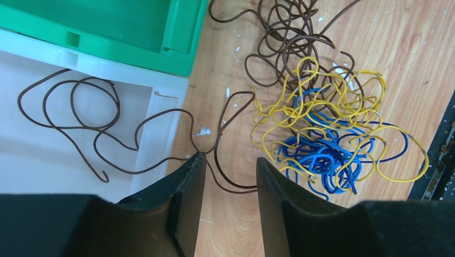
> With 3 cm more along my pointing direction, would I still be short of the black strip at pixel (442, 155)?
Yes.
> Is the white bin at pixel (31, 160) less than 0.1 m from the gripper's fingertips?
No.
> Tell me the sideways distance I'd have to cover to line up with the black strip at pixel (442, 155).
Right 23.1 cm.
